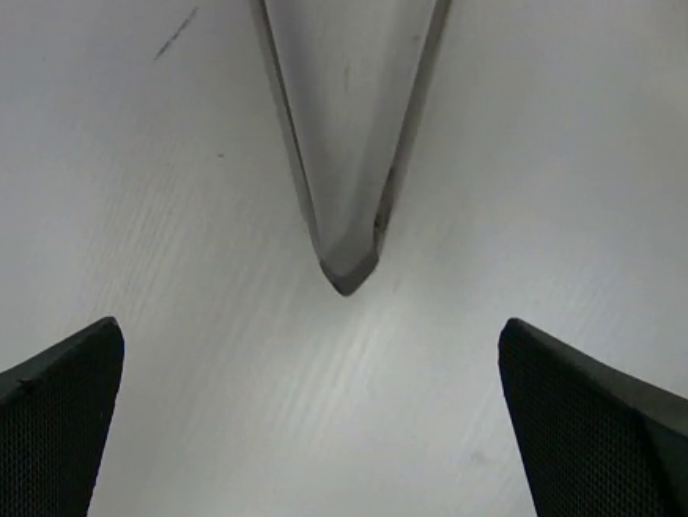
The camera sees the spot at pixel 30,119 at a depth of 9 in.
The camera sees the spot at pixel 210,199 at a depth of 9 in.
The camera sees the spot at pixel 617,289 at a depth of 10 in.
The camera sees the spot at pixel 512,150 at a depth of 9 in.
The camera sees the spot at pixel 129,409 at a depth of 10 in.
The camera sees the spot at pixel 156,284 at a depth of 10 in.
